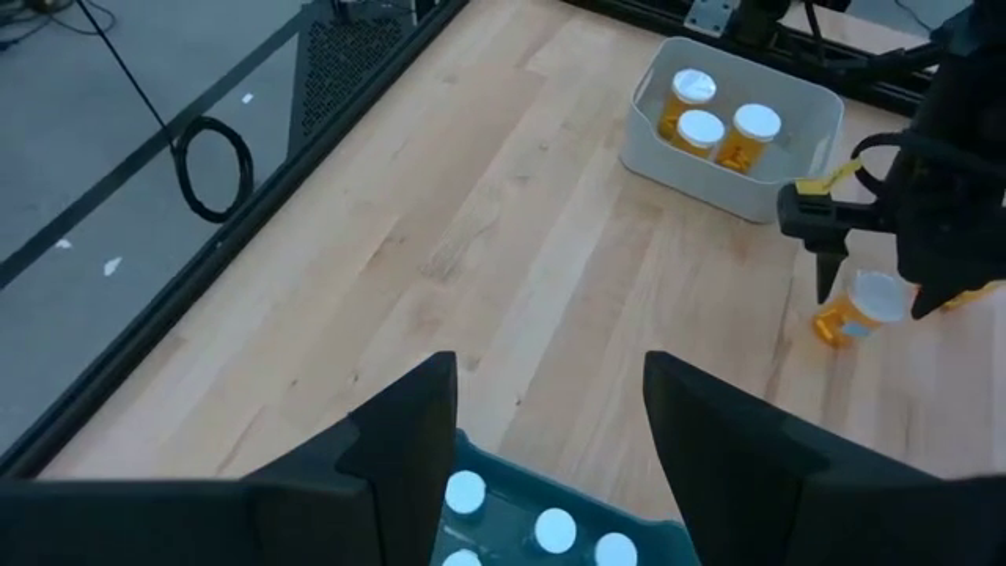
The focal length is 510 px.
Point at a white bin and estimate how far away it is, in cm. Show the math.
Location: (808, 107)
Edges: (704, 201), (754, 63)
Span in pixels = √((754 − 704)² + (201 − 63)²) = 147 px
Real span ≈ 15.6 cm
Distance from the camera = focal length × real span ÷ span in pixels = 510 × 15.6 ÷ 147 = 54.1 cm
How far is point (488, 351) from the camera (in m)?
0.446
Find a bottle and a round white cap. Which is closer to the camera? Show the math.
Bottle: pixel (756, 128), depth ≈ 50.1 cm
Round white cap: pixel (554, 525), depth ≈ 32.4 cm
Comparison: 32.4 < 50.1
Answer: round white cap
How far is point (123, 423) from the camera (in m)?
0.398
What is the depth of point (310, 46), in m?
1.038
